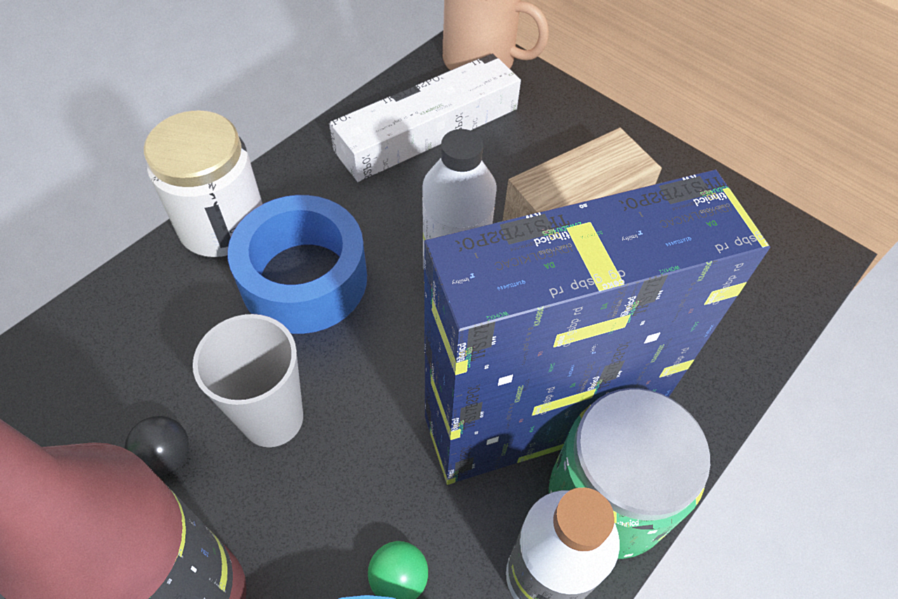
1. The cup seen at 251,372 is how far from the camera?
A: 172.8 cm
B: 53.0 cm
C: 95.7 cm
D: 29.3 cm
B
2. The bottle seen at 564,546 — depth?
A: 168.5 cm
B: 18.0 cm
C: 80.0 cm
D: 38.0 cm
D
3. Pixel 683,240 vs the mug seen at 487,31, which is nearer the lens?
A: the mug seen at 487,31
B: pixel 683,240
B
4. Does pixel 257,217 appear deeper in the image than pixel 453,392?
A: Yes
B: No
A
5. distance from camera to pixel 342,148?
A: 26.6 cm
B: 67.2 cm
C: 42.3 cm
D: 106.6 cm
B
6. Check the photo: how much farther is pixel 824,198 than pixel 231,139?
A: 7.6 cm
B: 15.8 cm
B
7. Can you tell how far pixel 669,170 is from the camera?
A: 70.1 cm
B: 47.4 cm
A
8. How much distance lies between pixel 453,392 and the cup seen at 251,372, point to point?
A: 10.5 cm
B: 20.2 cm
B
